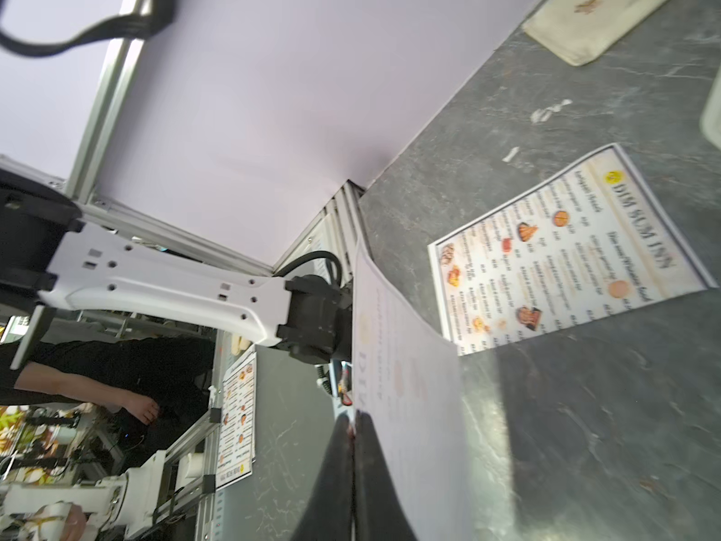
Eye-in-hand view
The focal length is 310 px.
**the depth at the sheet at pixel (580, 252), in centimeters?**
The camera is 27.1 cm from the sheet at pixel (580, 252).

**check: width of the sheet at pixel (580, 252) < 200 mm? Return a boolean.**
true

